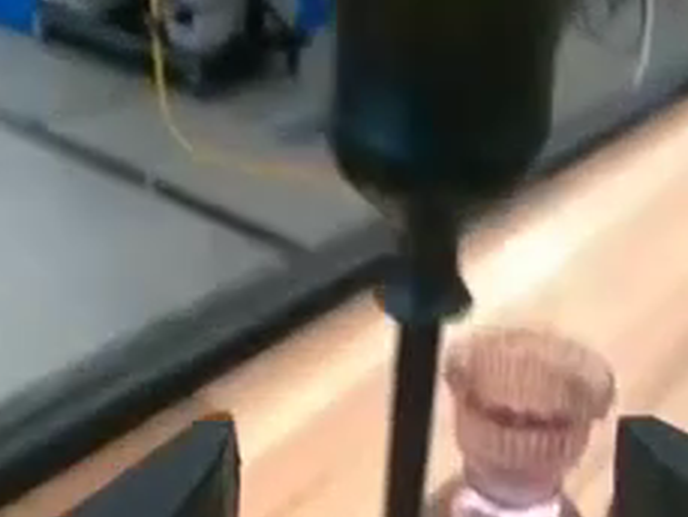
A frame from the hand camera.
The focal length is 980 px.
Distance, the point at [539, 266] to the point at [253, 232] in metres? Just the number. 1.83
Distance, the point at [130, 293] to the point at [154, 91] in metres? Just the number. 1.19
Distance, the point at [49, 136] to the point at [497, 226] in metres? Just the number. 2.41
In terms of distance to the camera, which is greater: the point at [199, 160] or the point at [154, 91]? point at [154, 91]
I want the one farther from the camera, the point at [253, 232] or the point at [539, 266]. point at [253, 232]
